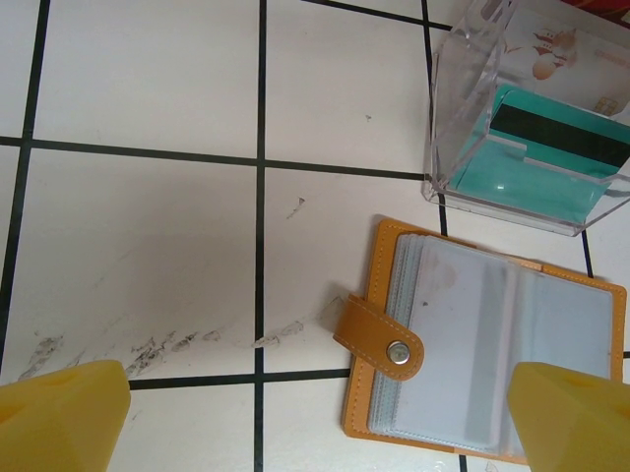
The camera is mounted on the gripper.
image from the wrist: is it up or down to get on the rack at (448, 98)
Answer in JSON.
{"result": "up"}
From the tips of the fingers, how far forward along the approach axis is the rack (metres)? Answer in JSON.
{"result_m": 0.153}
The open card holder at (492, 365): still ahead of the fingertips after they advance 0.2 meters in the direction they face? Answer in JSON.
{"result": false}
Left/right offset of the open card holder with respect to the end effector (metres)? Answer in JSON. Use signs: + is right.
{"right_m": 0.086}
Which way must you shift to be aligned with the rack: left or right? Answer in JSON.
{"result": "right"}
